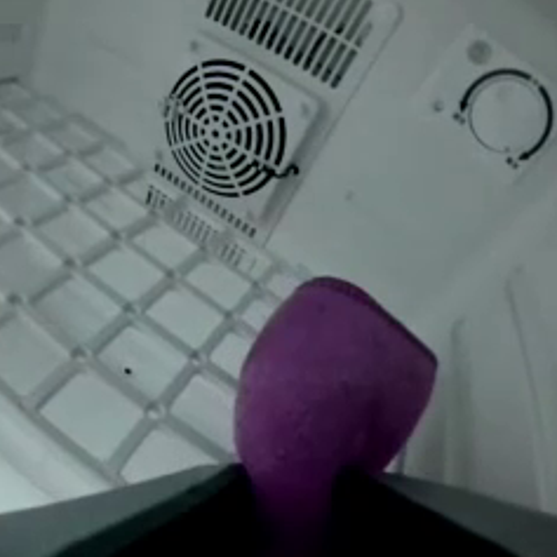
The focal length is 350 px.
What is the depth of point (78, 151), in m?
0.199
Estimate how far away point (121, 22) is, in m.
0.181
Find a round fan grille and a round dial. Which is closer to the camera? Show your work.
Round fan grille: pixel (231, 128), depth ≈ 18.5 cm
Round dial: pixel (506, 118), depth ≈ 14.5 cm
Compare the depths: 14.5 < 18.5
Answer: round dial
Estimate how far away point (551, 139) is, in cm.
14.1
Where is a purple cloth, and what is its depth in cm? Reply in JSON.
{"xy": [311, 475], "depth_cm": 9.6}
